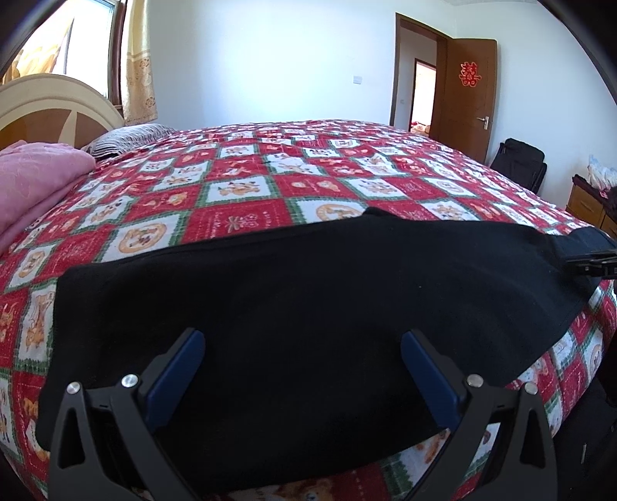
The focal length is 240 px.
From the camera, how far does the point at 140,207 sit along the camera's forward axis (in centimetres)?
24.1

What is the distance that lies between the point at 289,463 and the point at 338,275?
4.10 inches

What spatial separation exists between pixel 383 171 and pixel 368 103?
2.265m

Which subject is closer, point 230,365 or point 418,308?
point 230,365

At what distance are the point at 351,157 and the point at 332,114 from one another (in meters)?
2.015

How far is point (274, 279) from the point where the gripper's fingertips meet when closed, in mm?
29

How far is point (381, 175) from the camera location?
1.247 ft

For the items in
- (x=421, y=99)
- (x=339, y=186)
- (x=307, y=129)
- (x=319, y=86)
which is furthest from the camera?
(x=421, y=99)

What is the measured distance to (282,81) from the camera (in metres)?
1.739

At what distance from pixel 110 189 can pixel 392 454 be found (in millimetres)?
523

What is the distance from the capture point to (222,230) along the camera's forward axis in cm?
19.4

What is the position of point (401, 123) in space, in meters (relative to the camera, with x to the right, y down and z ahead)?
(1.855, -2.586, 3.561)

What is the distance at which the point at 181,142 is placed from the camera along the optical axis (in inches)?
26.79

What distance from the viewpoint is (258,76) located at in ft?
5.441

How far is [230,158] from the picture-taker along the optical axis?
0.419 metres

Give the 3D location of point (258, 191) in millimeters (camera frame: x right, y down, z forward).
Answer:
(-51, -83, 267)

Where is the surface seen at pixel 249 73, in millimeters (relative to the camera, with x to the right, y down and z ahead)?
(-482, -1745, 1618)

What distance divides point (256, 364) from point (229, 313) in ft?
0.106

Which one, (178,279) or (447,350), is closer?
(447,350)

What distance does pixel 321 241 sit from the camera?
0.522 ft

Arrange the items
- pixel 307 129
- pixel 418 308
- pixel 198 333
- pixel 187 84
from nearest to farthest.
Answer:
pixel 198 333 < pixel 418 308 < pixel 307 129 < pixel 187 84

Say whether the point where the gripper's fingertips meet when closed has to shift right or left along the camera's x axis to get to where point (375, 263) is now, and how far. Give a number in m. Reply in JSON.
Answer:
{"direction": "right", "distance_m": 0.047}

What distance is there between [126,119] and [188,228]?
65.64 inches

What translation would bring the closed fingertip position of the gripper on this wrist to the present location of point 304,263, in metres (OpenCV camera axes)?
(0.002, -0.034, 0.014)

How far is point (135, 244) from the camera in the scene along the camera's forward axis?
17.6 cm

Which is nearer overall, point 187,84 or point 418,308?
point 418,308

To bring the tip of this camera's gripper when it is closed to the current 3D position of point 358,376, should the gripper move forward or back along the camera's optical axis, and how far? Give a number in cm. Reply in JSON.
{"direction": "back", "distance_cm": 3.4}
